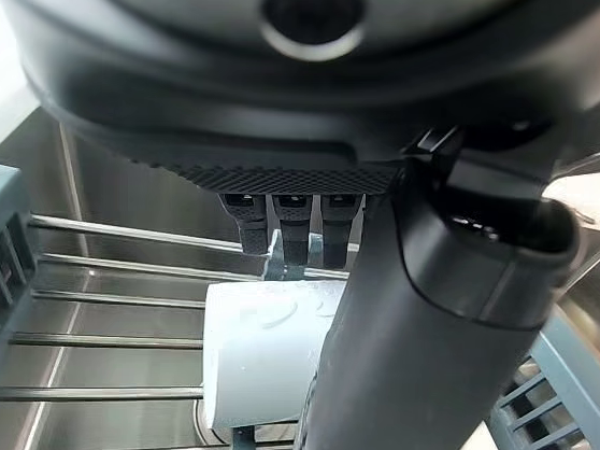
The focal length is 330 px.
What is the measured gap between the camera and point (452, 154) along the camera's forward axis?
0.061 meters

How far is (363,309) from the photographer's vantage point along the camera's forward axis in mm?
78

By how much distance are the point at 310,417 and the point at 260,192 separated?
74mm

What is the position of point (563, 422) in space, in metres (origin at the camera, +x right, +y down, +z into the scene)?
(0.166, 0.124, 0.187)

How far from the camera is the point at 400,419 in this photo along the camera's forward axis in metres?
0.077

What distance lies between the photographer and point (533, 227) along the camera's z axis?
0.201 feet

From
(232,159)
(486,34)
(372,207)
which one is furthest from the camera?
(372,207)

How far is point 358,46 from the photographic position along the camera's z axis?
0.157 feet

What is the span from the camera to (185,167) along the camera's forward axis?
2.78 inches

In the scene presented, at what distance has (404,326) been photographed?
0.069 metres

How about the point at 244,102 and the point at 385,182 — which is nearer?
the point at 244,102

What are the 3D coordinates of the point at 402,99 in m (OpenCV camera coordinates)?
(0.017, -0.020, 0.052)

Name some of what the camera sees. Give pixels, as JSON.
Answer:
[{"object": "cup", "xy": [259, 359]}]

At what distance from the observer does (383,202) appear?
0.076m

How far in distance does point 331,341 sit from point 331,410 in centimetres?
2.0

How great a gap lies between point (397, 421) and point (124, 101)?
0.089 meters

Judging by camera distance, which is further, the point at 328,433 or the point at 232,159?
the point at 328,433
